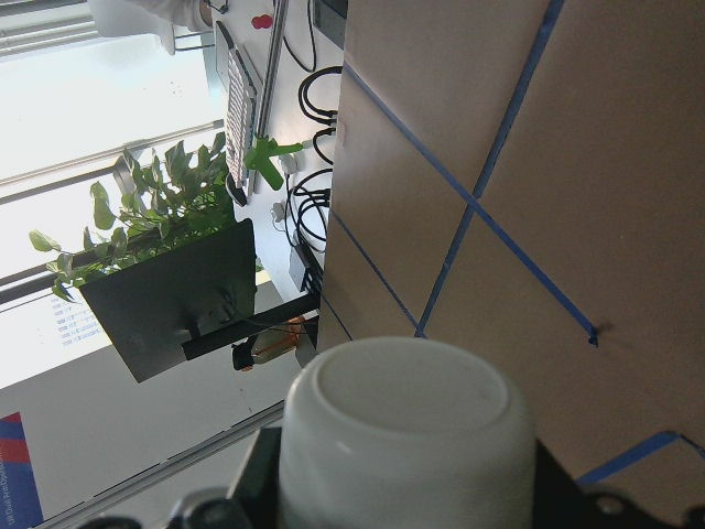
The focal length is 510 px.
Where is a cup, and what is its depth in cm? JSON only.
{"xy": [408, 434], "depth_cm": 11.1}
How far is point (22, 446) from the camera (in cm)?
222.5
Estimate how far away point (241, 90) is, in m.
1.076
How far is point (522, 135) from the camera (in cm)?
39.2
